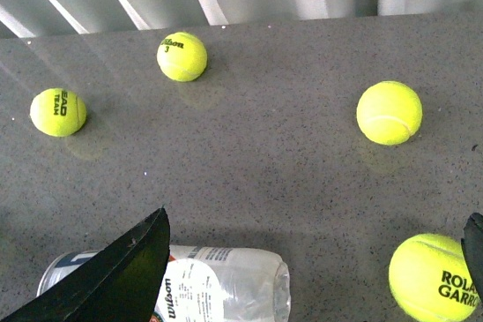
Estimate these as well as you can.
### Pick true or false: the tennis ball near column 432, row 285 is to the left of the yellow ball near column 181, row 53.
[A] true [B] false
[B]

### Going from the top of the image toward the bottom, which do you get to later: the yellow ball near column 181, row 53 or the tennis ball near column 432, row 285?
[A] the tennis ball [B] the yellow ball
[A]

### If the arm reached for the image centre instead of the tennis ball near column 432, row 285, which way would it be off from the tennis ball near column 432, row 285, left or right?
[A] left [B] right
[A]

